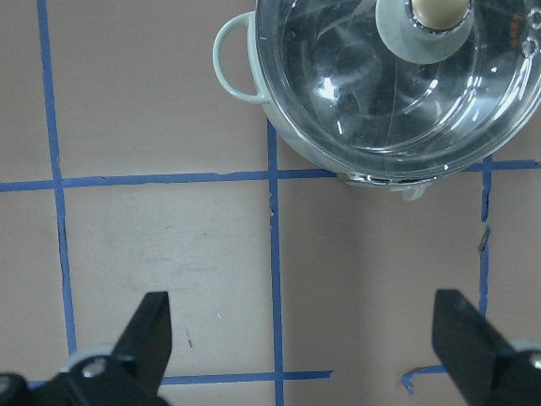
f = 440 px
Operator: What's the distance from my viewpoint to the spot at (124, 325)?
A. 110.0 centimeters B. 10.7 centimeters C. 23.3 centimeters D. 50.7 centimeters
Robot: D
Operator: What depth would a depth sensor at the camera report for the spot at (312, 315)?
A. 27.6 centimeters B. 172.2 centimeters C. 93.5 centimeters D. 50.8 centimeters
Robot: D
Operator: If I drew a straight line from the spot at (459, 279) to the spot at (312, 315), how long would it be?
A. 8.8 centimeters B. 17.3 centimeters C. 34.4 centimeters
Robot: B
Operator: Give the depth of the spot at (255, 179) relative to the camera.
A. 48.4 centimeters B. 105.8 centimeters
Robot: A
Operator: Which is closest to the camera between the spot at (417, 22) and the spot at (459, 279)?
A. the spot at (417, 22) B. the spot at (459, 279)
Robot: A
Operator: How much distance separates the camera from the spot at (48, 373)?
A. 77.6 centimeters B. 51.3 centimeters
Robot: B
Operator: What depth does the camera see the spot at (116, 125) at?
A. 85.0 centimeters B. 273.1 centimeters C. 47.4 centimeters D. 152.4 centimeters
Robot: C
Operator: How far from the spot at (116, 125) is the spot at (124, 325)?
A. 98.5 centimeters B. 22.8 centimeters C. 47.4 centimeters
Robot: B
